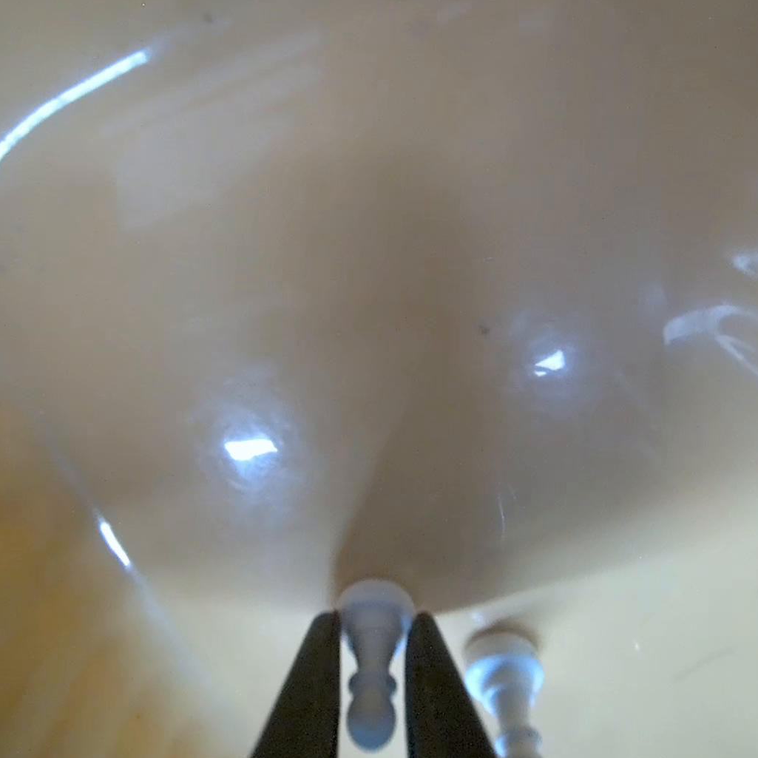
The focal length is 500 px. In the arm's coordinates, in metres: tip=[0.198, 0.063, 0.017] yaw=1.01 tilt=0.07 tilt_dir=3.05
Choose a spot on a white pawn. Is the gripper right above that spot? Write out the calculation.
White pawn: at (372, 664)
Going straight down, the gripper lands at: (371, 641)
Offset right in the image ≈ 0.000 m
Offset up in the image ≈ 0.004 m
Image right, in the arm's axes = (cos(yaw), sin(yaw)) = (cos(1.01), sin(1.01)) = (0.532, 0.847)
Image up, in the arm's axes = (-sin(yaw), cos(yaw)) = (-0.847, 0.532)
Move = offset right × image right + offset up × image up = 0.000 × (0.532, 0.847) + 0.004 × (-0.847, 0.532) = (-0.003, 0.002) m
Goal = tip + move = (0.198, 0.063) + (-0.003, 0.002) = (0.195, 0.065) m
Length of the move = √((-0.003)² + 0.002²) = 0.004 m
Lined up (within 0.02 m)? 0.004 < 0.02, so yes
